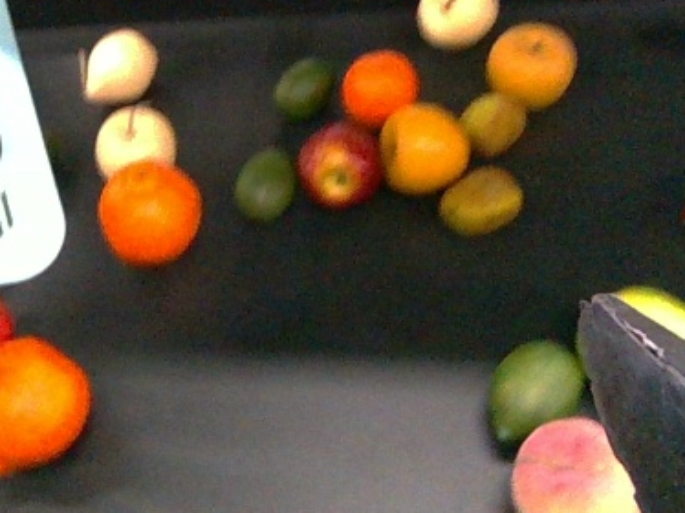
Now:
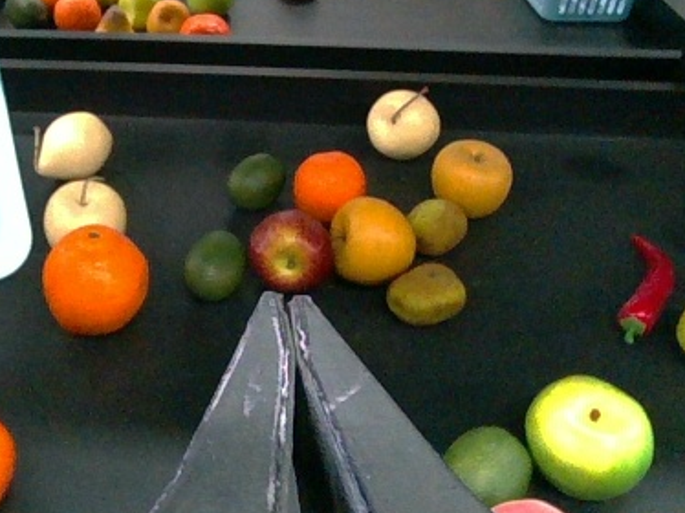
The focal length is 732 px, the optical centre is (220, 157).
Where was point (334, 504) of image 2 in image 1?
on the gripper
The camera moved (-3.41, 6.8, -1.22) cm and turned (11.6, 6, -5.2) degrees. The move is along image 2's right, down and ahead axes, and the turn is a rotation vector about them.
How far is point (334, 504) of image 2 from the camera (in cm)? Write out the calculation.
Match in image 1: it moves with the camera, so can't triangulate
Depth ≈ 7.4 cm
